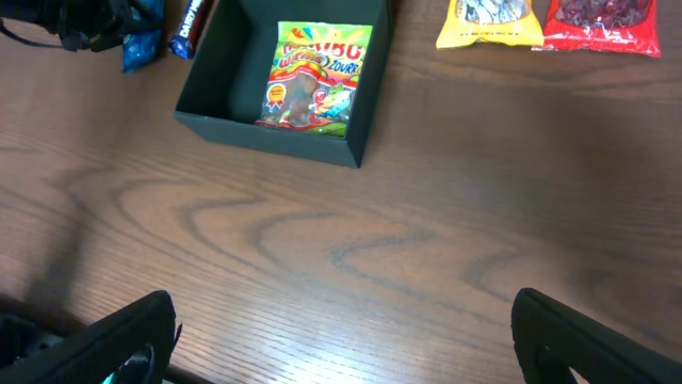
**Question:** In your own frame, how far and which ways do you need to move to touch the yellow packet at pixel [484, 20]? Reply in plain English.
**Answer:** To get to the yellow packet at pixel [484, 20]: 0.162 m right, 0.084 m up and 0.359 m forward.

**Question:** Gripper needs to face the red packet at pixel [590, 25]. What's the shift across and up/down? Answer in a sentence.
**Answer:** Move 0.264 m right and 0.080 m up to align with the red packet at pixel [590, 25].

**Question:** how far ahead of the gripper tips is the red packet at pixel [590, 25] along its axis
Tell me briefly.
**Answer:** Still 0.331 m.

